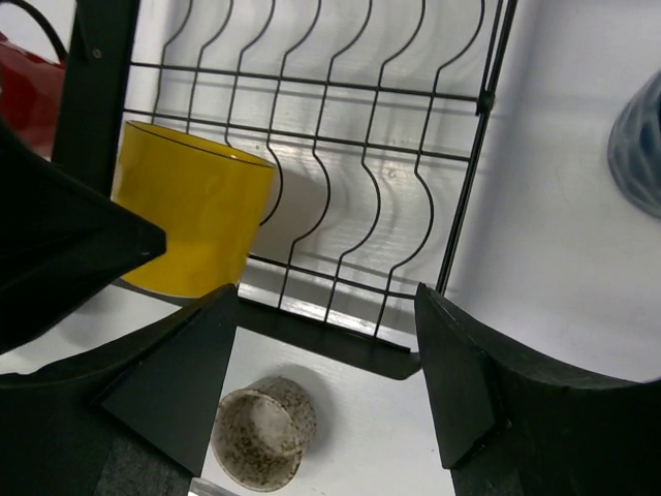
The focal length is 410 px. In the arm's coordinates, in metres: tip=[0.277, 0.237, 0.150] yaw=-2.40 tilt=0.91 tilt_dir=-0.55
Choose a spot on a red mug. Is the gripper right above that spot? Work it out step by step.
Red mug: at (31, 80)
Where the gripper would land: (402, 268)
Offset right in the image ≈ -0.270 m
Offset up in the image ≈ 0.142 m
Image right, in the arm's axes = (cos(yaw), sin(yaw)) = (cos(-2.40), sin(-2.40)) = (-0.737, -0.675)
Image up, in the arm's axes = (-sin(yaw), cos(yaw)) = (0.675, -0.737)
Move = offset right × image right + offset up × image up = -0.270 × (-0.737, -0.675) + 0.142 × (0.675, -0.737) = (0.295, 0.078) m
New position = tip + move = (0.277, 0.237) + (0.295, 0.078) = (0.572, 0.315) m
Length of the move = √(0.295² + 0.078²) = 0.305 m
Lined up (within 0.02 m)? 0.305 ≥ 0.02, so no
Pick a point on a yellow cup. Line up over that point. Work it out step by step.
Yellow cup: at (202, 190)
Where the gripper would land: (402, 268)
Offset right in the image ≈ -0.082 m
Offset up in the image ≈ 0.045 m
Image right, in the arm's axes = (cos(yaw), sin(yaw)) = (cos(-2.40), sin(-2.40)) = (-0.737, -0.675)
Image up, in the arm's axes = (-sin(yaw), cos(yaw)) = (0.675, -0.737)
Move = offset right × image right + offset up × image up = -0.082 × (-0.737, -0.675) + 0.045 × (0.675, -0.737) = (0.091, 0.022) m
New position = tip + move = (0.277, 0.237) + (0.091, 0.022) = (0.368, 0.259) m
Length of the move = √(0.091² + 0.022²) = 0.094 m
Lined up before the move (within 0.02 m)? 0.094 ≥ 0.02, so no
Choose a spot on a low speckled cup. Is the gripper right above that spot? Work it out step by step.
Low speckled cup: at (264, 428)
Where the gripper would land: (402, 268)
Offset right in the image ≈ -0.106 m
Offset up in the image ≈ -0.127 m
Image right, in the arm's axes = (cos(yaw), sin(yaw)) = (cos(-2.40), sin(-2.40)) = (-0.737, -0.675)
Image up, in the arm's axes = (-sin(yaw), cos(yaw)) = (0.675, -0.737)
Move = offset right × image right + offset up × image up = -0.106 × (-0.737, -0.675) + (-0.127) × (0.675, -0.737) = (-0.008, 0.165) m
New position = tip + move = (0.277, 0.237) + (-0.008, 0.165) = (0.269, 0.402) m
Length of the move = √((-0.008)² + 0.165²) = 0.165 m
Lined up (within 0.02 m)? 0.165 ≥ 0.02, so no
